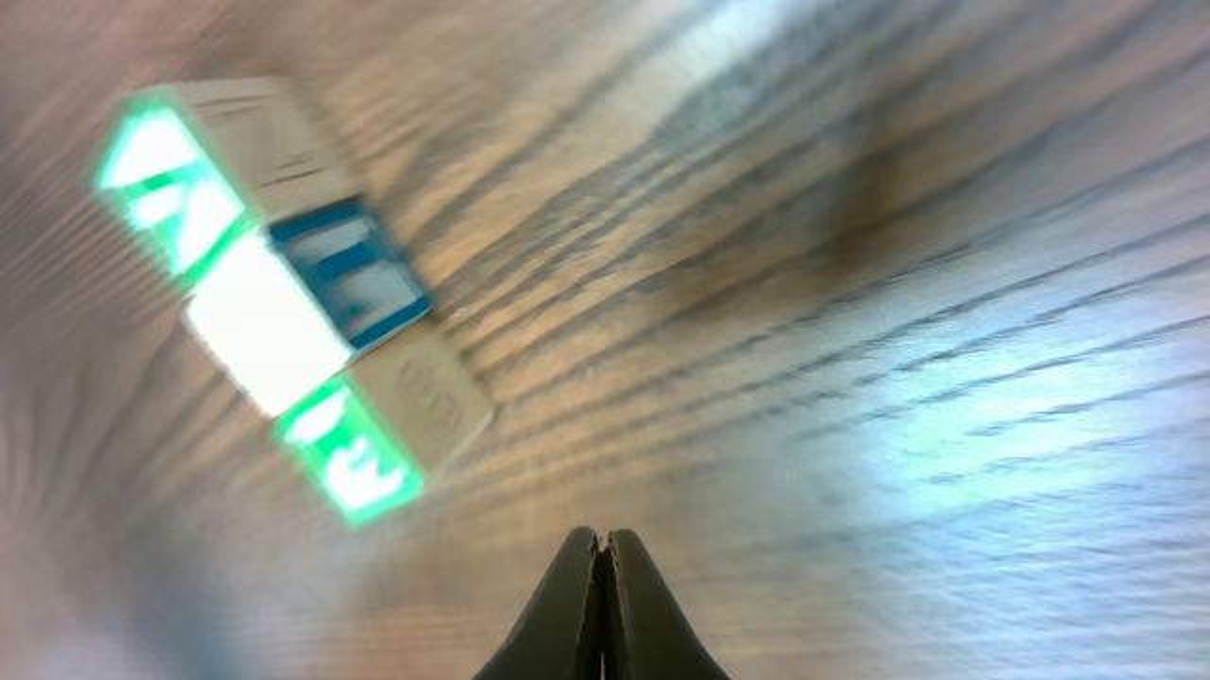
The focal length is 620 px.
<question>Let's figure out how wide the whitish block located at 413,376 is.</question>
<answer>approx. 2.9 cm</answer>
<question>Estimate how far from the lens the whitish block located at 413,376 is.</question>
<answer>approx. 13.5 cm</answer>
